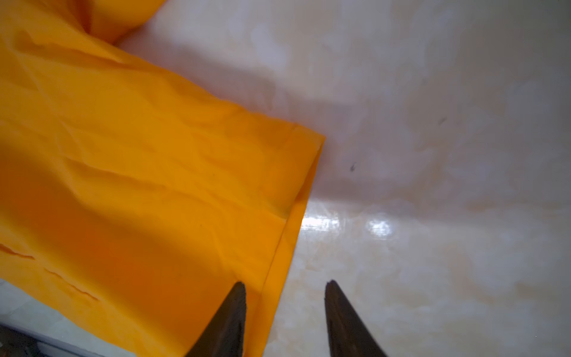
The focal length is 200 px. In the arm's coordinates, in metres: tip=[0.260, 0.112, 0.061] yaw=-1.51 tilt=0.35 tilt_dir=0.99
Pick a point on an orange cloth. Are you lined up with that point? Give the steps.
Orange cloth: at (155, 185)
Where the gripper would land: (300, 236)
Error right in the image ≈ -0.104 m
Error up in the image ≈ 0.031 m
Image right, in the arm's axes = (cos(yaw), sin(yaw)) = (cos(-1.51), sin(-1.51)) = (0.061, -0.998)
Image up, in the arm's axes = (-sin(yaw), cos(yaw)) = (0.998, 0.061)
Move = error right × image right + error up × image up = -0.104 × (0.061, -0.998) + 0.031 × (0.998, 0.061) = (0.025, 0.106) m
Target = tip + move = (0.260, 0.112) + (0.025, 0.106) = (0.285, 0.218) m
Length of the move = √(0.025² + 0.106²) = 0.109 m
Lined up (within 0.02 m)? 0.109 ≥ 0.02, so no
